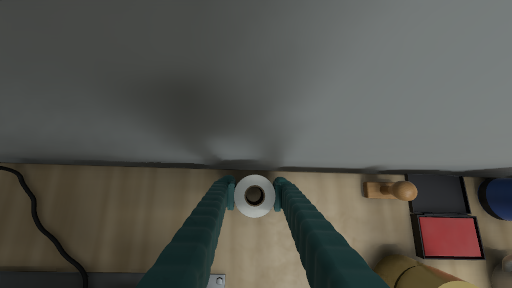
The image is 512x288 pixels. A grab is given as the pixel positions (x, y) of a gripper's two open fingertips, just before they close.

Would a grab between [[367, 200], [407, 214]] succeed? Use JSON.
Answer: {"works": false, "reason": "misses"}

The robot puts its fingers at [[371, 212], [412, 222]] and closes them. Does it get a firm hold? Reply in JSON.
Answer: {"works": false, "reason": "misses"}

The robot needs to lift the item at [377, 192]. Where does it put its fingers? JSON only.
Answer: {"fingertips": [[391, 175], [396, 206]]}

